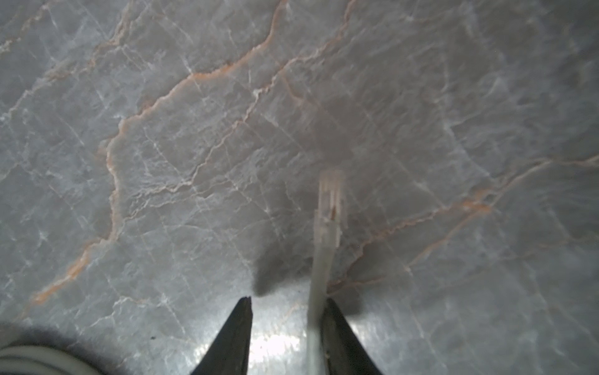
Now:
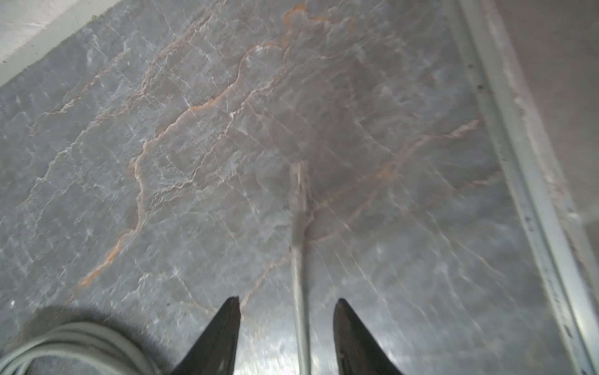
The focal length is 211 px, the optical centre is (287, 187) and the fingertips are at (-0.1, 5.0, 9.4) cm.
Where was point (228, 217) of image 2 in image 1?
[241, 238]
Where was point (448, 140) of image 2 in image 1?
[578, 169]
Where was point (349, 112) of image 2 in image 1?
[437, 111]
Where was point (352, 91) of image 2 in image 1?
[447, 78]
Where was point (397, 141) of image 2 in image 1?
[503, 162]
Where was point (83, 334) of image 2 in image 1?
[39, 364]
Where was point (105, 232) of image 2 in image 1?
[66, 238]
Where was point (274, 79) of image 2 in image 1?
[326, 45]
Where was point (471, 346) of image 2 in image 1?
out of view
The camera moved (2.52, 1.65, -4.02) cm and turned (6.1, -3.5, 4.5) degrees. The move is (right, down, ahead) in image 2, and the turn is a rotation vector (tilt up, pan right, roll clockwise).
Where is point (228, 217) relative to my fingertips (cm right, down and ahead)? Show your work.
Same point in image 1: (241, 238)
Lens distortion: small
With the camera's turn undone = (241, 238) rotated by (-6.1, 3.5, -4.5) degrees = (258, 265)
Shift in y = 265 − 217 = 48 px
Pixels from centre = 265 − 187 = 78 px
Depth = (focal length × move down − pixels from centre × move ahead) / shift = (211 × 1.65 − 78 × (-4.02)) / 48 = (348.15 − (-313.56)) / 48 = 661.71 / 48 = 13.8 cm
Right of the camera ≈ -3.8 cm
Down from the camera ≈ 1.8 cm
Offset = (right, down, depth) − fingertips = (-3.8, 1.8, 13.8) − (-0.1, 5.0, 9.4) = (-3.7, -3.2, 4.4) cm
Between the fingers? no
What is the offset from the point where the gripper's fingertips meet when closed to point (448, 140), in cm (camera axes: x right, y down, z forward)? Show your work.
Same point in image 1: (578, 169)
Lens distortion: small
With the camera's turn undone = (578, 169) rotated by (-6.1, 3.5, -4.5) degrees = (614, 166)
Shift in x = 614 − 448 = 166 px
Pixels from centre = 614 − 287 = 327 px
Depth = (focal length × move right − pixels from centre × move ahead) / shift = (211 × 2.52 − 327 × (-4.02)) / 166 = (531.72 − (-1314.54)) / 166 = 1846.26 / 166 = 11.1 cm
Right of the camera ≈ 8.6 cm
Down from the camera ≈ -2.3 cm
Offset = (right, down, depth) − fingertips = (8.6, -2.3, 11.1) − (-0.1, 5.0, 9.4) = (8.7, -7.3, 1.7) cm
Between the fingers? no
